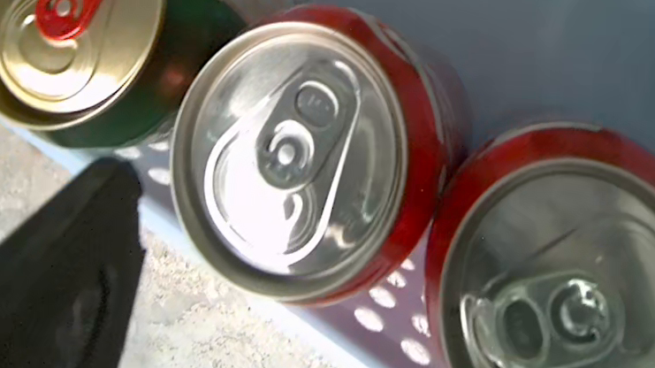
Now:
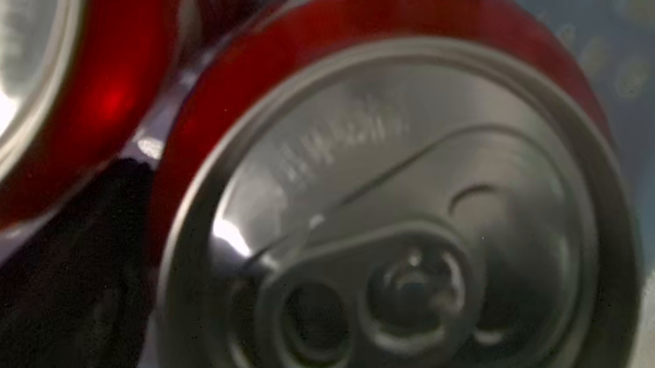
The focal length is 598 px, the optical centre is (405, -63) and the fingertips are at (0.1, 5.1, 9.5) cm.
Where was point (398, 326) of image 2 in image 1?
[572, 336]
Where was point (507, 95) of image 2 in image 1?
[623, 193]
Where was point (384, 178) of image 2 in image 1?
[553, 244]
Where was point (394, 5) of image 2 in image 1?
[549, 141]
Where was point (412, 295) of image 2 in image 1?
[579, 316]
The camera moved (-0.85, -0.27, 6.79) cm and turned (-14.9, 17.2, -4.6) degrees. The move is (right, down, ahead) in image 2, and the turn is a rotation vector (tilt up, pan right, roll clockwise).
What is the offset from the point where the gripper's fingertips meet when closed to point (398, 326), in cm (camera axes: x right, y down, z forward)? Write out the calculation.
In image 1: (572, 336)
Lens distortion: small
Corrected for the turn = (572, 336) rotated by (14.9, -17.2, 4.6) degrees = (357, 136)
Parallax in y = 136 - 326 = -190 px
Pixels from centre = 136 - (-63) = 199 px
Depth = (focal length × move down - pixels from centre × move ahead) / parallax = (598 × (-0.27) - 199 × 6.79) / (-190) = (-161.46 - 1351.21) / (-190) = -1512.67 / (-190) = 8.0 cm
Right of the camera ≈ -0.1 cm
Down from the camera ≈ 4.8 cm
Offset = (right, down, depth) - fingertips = (-0.1, 4.8, 8.0) - (0.1, 5.1, 9.5) = (-0.2, -0.3, -1.5) cm
Would closing now pinch that exact spot? yes
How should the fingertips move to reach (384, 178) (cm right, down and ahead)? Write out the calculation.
In image 1: (553, 244)
Lens distortion: small, but non-square pixels can throw off triangulation
Depth by eye ≈ 7.7 cm
Right of the camera ≈ -0.3 cm
Down from the camera ≈ 2.9 cm
Offset = (right, down, depth) - fingertips = (-0.3, 2.9, 7.7) - (0.1, 5.1, 9.5) = (-0.4, -2.2, -1.8) cm
Would closing now pinch that exact spot? no
